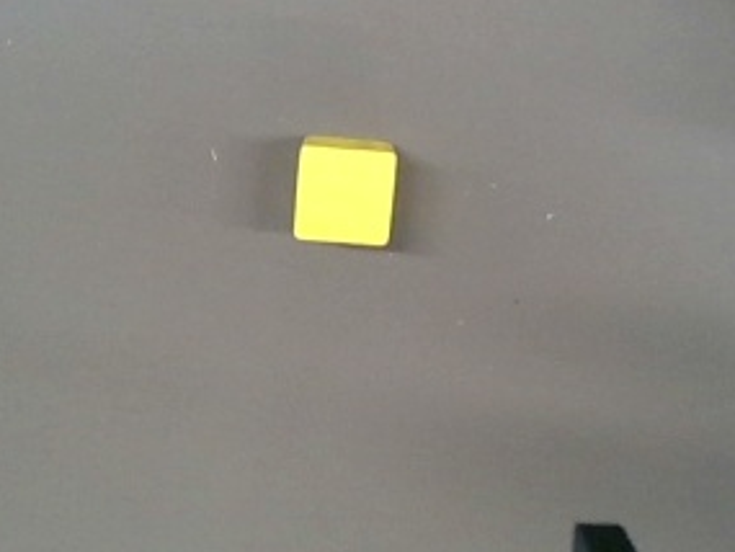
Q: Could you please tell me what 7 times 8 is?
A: 56
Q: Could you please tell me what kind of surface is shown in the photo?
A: A plain grey surface
Q: How much distance lies between the surface at (x=372, y=388) and the yellow block near (x=349, y=192), point to point? I need it in mm. Leave out the unit.
A: 135
Q: Which of the yellow block near (x=349, y=192) and the surface at (x=156, y=442) is at the front, depth-wise?
A: yellow block near (x=349, y=192)
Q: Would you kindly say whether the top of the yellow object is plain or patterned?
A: Plain, with no pattern
Q: Find the distance between the surface at (x=357, y=506) and the surface at (x=156, y=442). I need it in mm. Leave out the unit.
A: 127
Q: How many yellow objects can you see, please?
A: Just one
